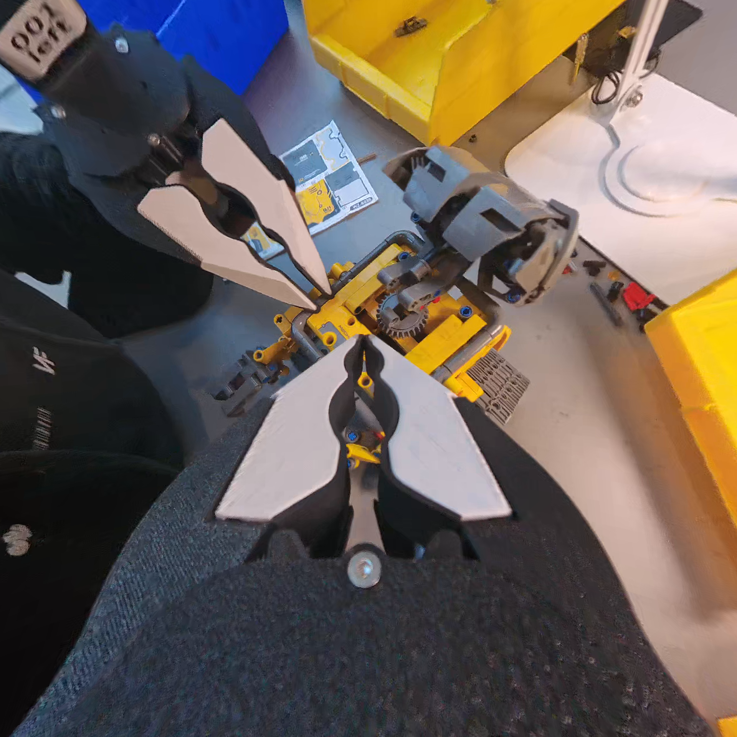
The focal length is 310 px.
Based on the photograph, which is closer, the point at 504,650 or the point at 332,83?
the point at 504,650

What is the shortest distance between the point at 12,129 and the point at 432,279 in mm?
811

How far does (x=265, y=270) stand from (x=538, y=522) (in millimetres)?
160

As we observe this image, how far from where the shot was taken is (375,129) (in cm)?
35.6

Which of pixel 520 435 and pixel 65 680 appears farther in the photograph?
pixel 520 435

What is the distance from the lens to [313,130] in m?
0.38

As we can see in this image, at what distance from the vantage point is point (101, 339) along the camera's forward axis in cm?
29.4

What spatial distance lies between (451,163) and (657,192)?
25.5 cm

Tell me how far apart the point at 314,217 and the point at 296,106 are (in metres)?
0.17

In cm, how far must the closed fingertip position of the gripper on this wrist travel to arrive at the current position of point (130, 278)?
33.7

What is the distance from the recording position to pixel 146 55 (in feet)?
0.49

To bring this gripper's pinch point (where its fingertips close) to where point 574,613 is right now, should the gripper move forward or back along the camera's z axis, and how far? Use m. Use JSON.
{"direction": "back", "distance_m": 0.103}

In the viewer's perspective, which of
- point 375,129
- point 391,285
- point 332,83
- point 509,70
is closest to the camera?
point 391,285

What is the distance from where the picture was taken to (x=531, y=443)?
0.24 m

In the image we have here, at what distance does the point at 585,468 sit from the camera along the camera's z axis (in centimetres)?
23.3

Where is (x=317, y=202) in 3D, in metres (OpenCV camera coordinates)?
(-0.057, -0.186, 0.347)

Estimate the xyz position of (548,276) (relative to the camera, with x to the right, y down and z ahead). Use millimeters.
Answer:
(82, -42, 142)

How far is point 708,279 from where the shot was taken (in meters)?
0.24

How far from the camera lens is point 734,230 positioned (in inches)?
9.78

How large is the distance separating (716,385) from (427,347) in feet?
0.60

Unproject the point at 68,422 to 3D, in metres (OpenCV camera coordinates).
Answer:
(-0.218, 0.039, 0.225)

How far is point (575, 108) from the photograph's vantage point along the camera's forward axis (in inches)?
12.00

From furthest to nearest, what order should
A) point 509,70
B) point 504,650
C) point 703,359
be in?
point 509,70 > point 703,359 > point 504,650

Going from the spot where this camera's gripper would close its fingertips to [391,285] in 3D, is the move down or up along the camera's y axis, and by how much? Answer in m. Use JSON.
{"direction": "up", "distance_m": 0.027}

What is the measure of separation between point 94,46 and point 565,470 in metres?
0.37

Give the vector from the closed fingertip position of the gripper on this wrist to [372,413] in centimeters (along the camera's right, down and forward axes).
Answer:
(0.2, 3.8, 1.2)

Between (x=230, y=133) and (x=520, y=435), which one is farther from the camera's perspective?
(x=520, y=435)
